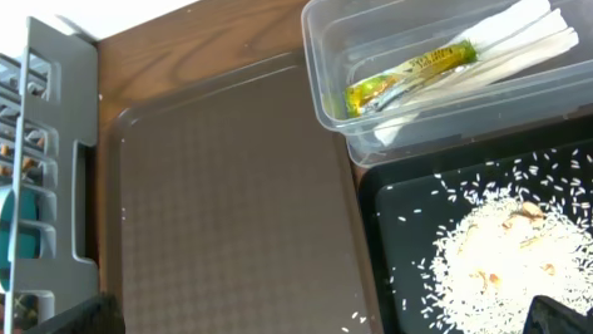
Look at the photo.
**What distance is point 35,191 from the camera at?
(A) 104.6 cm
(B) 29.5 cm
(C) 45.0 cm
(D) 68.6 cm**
C

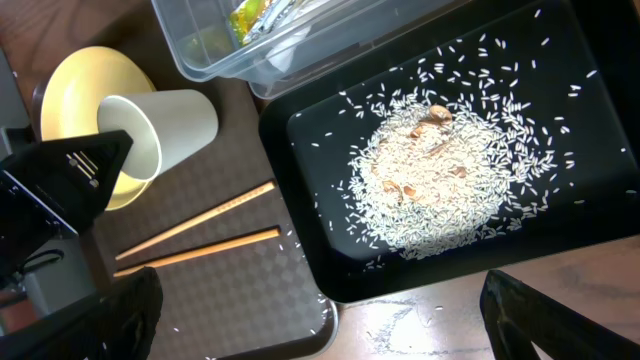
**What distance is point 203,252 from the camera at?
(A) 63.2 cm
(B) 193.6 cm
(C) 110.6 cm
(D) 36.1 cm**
D

